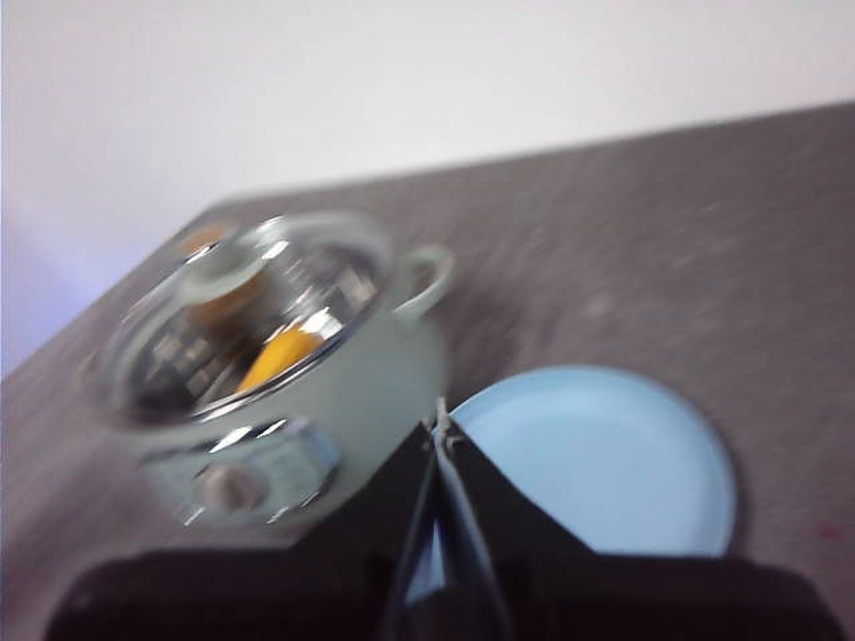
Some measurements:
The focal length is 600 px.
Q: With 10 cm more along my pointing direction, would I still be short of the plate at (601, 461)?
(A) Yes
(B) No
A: A
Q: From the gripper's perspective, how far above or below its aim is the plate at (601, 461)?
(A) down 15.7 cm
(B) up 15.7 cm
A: A
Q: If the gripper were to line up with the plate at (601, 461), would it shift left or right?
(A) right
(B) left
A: A
